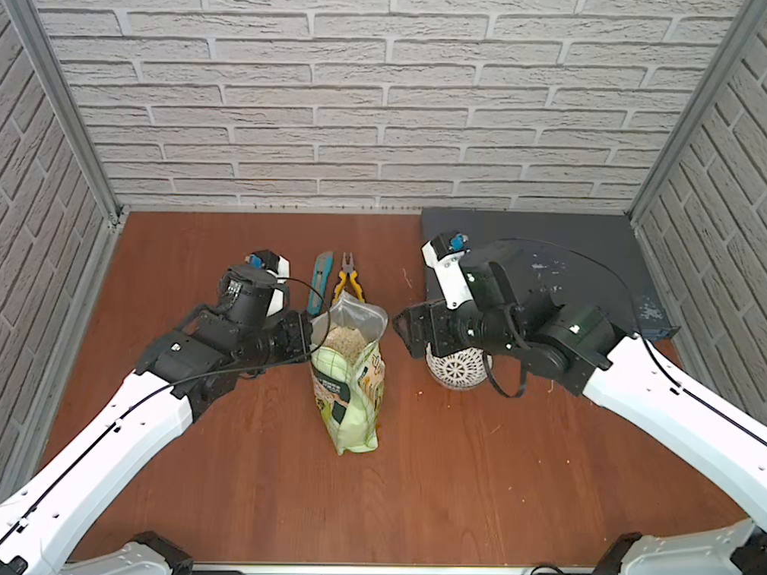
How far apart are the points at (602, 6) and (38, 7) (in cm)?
94.1
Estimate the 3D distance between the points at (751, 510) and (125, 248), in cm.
110.4
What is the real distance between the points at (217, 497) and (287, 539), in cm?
12.7
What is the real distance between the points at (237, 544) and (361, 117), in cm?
78.1
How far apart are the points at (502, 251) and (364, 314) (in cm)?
31.6
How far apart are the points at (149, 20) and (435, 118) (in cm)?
55.0
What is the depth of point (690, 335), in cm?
108.2
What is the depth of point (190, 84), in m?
1.03
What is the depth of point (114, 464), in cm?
46.1
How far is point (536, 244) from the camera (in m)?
1.12
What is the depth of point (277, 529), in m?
0.82
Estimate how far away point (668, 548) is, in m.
0.60
